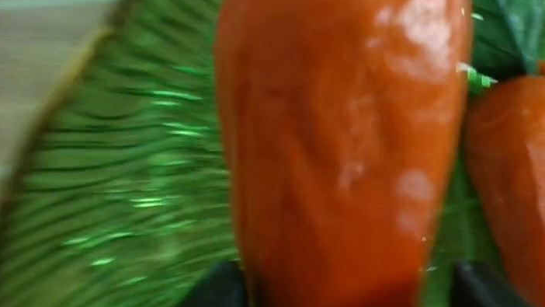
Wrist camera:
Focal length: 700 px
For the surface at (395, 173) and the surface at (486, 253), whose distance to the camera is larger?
That would be the surface at (486, 253).
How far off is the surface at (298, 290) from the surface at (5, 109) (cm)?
Looks like 11.2 cm.
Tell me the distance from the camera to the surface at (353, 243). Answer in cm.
Its depth is about 10.5 cm.
